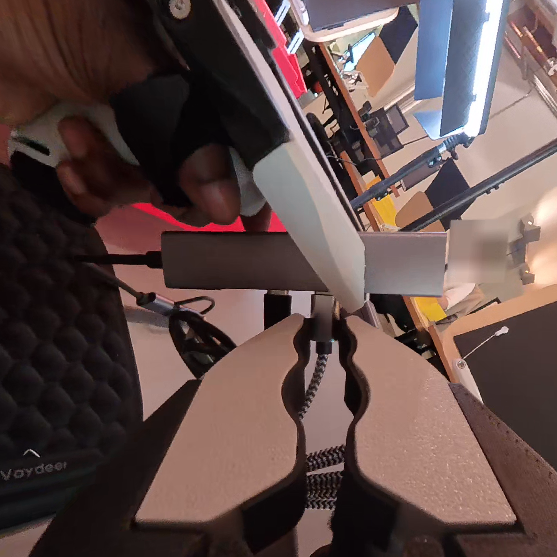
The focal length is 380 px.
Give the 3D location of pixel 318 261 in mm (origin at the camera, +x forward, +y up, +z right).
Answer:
(120, 4, 13)

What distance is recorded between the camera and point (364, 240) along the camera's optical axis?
13.4 cm

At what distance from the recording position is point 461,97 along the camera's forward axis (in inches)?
30.19

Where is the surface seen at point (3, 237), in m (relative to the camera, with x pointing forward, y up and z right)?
(0.210, 0.016, -0.131)

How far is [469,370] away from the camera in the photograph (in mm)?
512

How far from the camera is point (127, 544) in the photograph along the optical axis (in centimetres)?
5.7

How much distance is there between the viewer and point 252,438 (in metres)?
0.08

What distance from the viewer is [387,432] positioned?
0.242 feet

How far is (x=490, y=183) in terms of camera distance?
5.136 feet

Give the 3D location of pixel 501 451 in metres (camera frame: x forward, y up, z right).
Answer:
(0.067, -0.035, 0.046)

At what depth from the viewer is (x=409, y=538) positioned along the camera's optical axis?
2.23 inches

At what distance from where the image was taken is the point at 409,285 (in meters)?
0.13

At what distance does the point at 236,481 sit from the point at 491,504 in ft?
0.15
